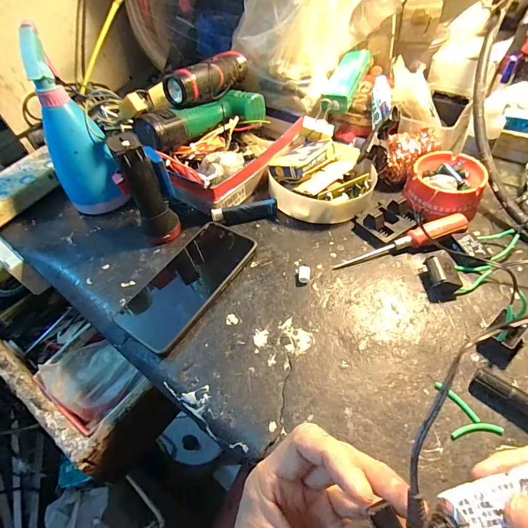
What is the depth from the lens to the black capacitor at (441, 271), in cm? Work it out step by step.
Edges: (435, 252), (451, 291)
Actual size across the line of sight ~ 4.4 cm
Size in pixels = sqrt((451 - 435)**2 + (291 - 252)**2) = 42 px
Focal length ~ 340 px
Distance = focal length * actual size / size in pixels = 340 * 4.4 / 42 = 35.6 cm
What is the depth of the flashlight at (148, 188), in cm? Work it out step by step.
Edges: (122, 132), (169, 242)
Actual size across the line of sight ~ 13.4 cm
Size in pixels = sqrt((169 - 122)**2 + (242 - 132)**2) = 120 px
Distance = focal length * actual size / size in pixels = 340 * 13.4 / 120 = 38.0 cm
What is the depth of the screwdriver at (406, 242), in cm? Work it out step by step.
Edges: (332, 268), (467, 218)
Actual size across the line of sight ~ 15.7 cm
Size in pixels = sqrt((467 - 332)**2 + (268 - 218)**2) = 144 px
Distance = focal length * actual size / size in pixels = 340 * 15.7 / 144 = 37.1 cm
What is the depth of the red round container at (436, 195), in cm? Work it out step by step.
Edges: (404, 184), (488, 184)
Actual size across the line of sight ~ 9.9 cm
Size in pixels = 488 - 404 = 84 px
Distance = focal length * actual size / size in pixels = 340 * 9.9 / 84 = 40.1 cm
